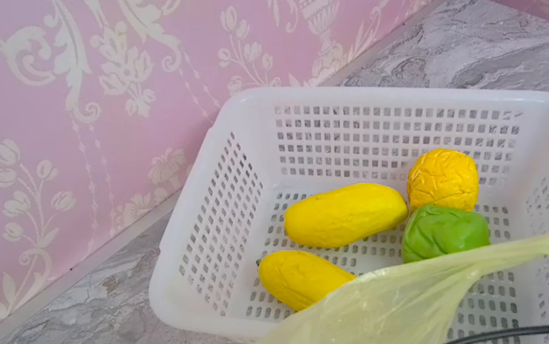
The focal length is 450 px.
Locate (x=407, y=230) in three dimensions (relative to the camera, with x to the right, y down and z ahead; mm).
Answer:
(122, 51, 402)

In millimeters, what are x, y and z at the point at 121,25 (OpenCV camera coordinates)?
(-142, -124, 470)

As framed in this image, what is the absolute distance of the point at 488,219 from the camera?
454 millimetres

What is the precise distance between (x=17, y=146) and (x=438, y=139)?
1.328 feet

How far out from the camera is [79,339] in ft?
1.495

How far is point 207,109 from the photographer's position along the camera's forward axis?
22.58 inches

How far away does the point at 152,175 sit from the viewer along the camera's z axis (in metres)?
0.561

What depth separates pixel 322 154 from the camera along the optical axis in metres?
0.502

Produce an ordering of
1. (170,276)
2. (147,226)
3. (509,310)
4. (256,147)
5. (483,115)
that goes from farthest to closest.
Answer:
1. (147,226)
2. (256,147)
3. (483,115)
4. (509,310)
5. (170,276)

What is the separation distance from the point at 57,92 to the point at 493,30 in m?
0.593

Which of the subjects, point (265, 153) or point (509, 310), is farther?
point (265, 153)

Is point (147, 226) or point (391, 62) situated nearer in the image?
point (147, 226)

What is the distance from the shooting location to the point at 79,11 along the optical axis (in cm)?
44.0

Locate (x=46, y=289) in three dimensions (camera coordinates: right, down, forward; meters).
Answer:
(-0.248, 0.124, 0.506)

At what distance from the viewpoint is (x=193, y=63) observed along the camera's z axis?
0.536m

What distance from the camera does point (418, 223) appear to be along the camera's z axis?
398mm

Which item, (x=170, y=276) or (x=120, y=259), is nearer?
(x=170, y=276)

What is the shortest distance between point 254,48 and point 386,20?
0.261m

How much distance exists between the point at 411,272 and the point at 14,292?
492mm

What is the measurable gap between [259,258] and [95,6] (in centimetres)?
26.3

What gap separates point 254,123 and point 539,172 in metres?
0.289

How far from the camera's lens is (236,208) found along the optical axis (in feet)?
1.539

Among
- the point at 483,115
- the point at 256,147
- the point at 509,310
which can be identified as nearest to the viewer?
the point at 509,310
